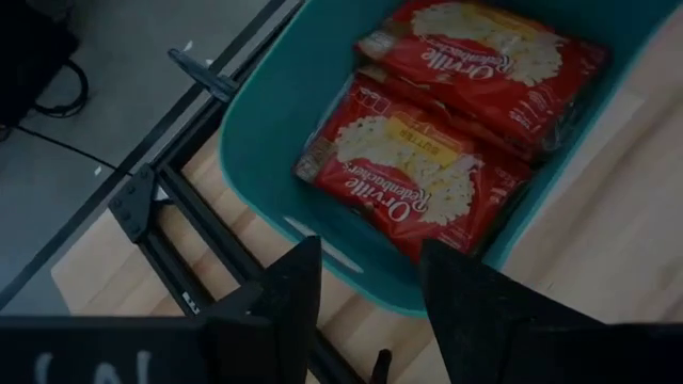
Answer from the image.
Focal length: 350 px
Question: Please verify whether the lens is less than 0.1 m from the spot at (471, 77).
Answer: No

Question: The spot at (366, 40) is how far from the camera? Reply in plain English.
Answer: 0.274 m or so.

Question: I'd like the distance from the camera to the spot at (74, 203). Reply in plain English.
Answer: Somewhere near 1.480 m.

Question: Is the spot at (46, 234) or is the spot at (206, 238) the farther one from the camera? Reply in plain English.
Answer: Farther: the spot at (46, 234)

